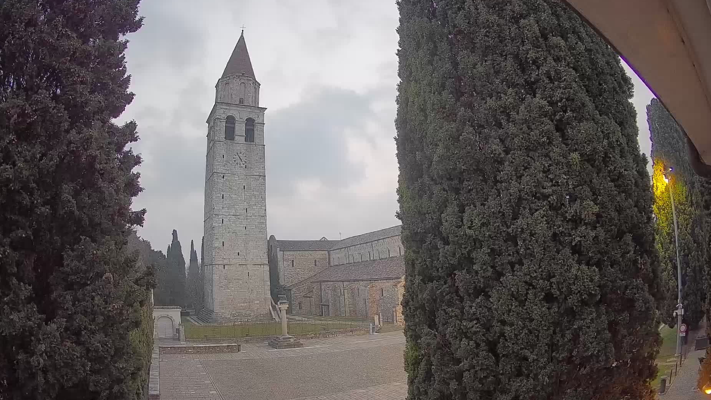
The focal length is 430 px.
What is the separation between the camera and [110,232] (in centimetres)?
428

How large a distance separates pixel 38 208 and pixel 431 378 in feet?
14.9

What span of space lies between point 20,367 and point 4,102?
2.26m

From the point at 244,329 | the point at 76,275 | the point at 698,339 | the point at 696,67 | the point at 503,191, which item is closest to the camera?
the point at 696,67

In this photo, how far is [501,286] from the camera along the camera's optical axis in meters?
4.65

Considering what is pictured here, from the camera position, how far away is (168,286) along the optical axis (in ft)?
143

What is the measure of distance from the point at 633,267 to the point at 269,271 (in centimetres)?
3846

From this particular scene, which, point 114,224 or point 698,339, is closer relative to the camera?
point 114,224

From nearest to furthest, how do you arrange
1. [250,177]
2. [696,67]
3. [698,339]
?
[696,67] < [698,339] < [250,177]

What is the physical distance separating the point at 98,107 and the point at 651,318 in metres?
6.25

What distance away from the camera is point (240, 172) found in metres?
35.8

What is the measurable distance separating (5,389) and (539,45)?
6.36 m

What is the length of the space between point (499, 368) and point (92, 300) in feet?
13.4

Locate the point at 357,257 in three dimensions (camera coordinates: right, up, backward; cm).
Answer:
(17, -622, -4632)

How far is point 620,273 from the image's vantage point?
4512 millimetres

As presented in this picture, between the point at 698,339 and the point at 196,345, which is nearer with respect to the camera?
the point at 698,339

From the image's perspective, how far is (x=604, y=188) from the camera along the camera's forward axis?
4634 mm

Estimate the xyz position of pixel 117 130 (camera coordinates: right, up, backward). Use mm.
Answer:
(-2763, 811, -4899)

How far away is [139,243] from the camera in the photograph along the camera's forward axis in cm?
2736

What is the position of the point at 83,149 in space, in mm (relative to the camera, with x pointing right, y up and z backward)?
(-2549, 476, -3961)

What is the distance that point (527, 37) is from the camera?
5.01 meters

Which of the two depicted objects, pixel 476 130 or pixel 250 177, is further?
pixel 250 177

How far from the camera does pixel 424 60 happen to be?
5.80m
